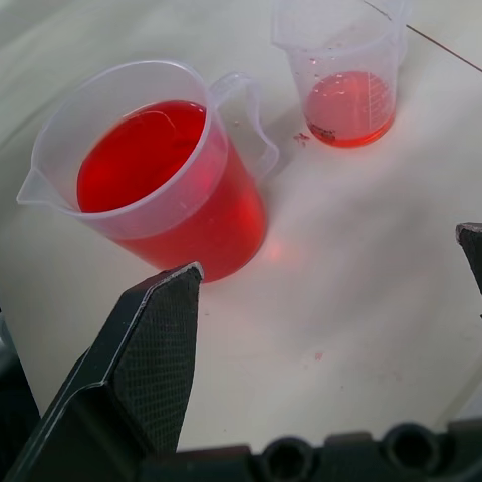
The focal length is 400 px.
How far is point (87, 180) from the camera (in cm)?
20.2
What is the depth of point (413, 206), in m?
0.247
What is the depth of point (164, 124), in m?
0.218
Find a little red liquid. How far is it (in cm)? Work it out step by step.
Location: (346, 117)
Opposite edges: (304, 108), (394, 108)
Apparent size = 394 - 304 = 90 px
True size ≈ 5.9 cm
Depth = focal length · true size / apparent size = 400 · 5.9 / 90 = 26.2 cm
